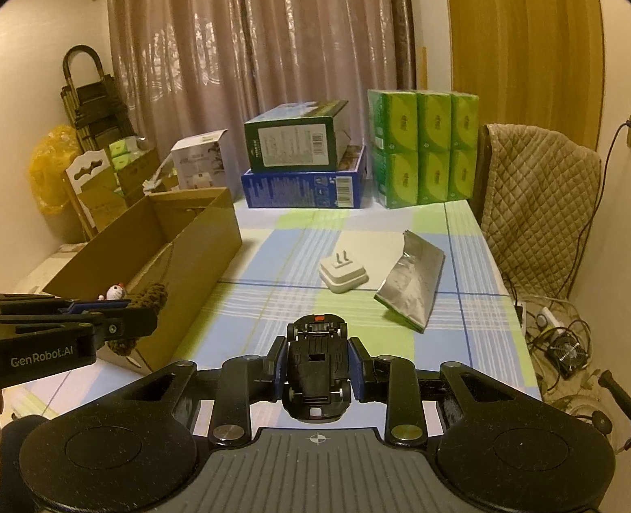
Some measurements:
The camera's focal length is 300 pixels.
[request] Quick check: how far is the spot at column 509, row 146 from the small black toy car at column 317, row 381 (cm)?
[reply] It's about 77 centimeters.
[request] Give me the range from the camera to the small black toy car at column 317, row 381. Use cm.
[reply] Looks like 12 centimeters.
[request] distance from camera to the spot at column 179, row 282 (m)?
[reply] 0.40 meters, roughly.
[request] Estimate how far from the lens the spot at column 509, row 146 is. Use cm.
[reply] The camera is 61 centimeters from the spot at column 509, row 146.
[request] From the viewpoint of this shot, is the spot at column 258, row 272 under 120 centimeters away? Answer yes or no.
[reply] Yes.
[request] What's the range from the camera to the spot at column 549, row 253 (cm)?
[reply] I'd estimate 72 centimeters.
